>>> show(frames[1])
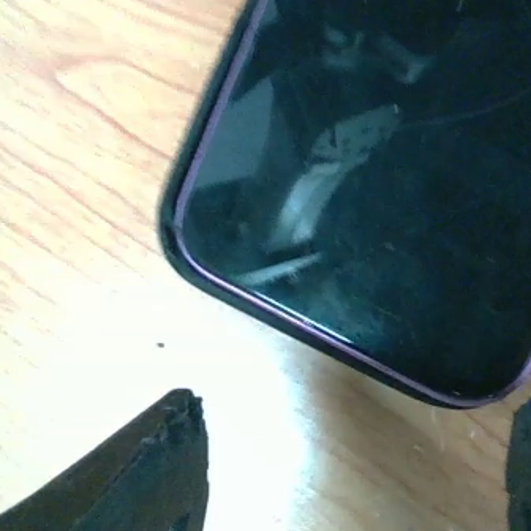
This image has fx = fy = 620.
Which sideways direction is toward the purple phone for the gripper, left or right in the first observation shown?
right
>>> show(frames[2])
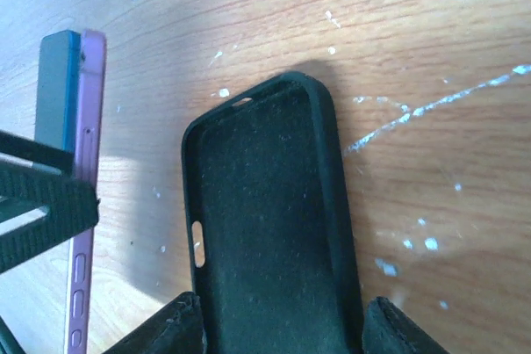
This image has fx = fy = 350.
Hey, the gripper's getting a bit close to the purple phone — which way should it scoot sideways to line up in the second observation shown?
left
